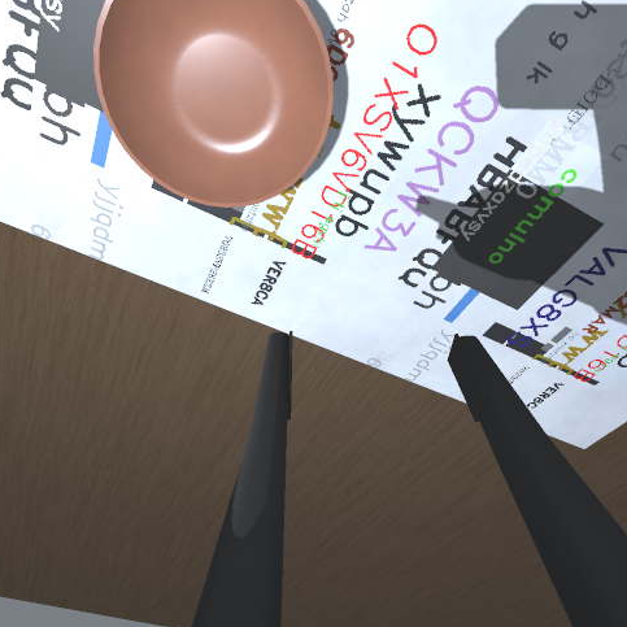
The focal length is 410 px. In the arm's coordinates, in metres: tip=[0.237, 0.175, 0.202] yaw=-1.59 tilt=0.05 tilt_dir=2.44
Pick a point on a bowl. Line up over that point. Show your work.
Bowl: at (213, 74)
Spot straight below the gripper: (338, 144)
Error right in the image ≈ -0.083 m
Error up in the image ≈ 0.040 m
Image right, in the arm's axes = (cos(yaw), sin(yaw)) = (cos(-1.59), sin(-1.59)) = (-0.019, -1.000)
Image up, in the arm's axes = (-sin(yaw), cos(yaw)) = (1.000, -0.019)
Move = error right * image right + error up * image up = -0.083 * (-0.019, -1.000) + 0.040 * (1.000, -0.019) = (0.042, 0.082) m
Goal = tip + move = (0.237, 0.175) + (0.042, 0.082) = (0.279, 0.257) m
Distance to move = sqrt(0.042^2 + 0.082^2) = 0.092 m
Lined up before the move (within 0.02 m)? 0.092 >= 0.02, so no
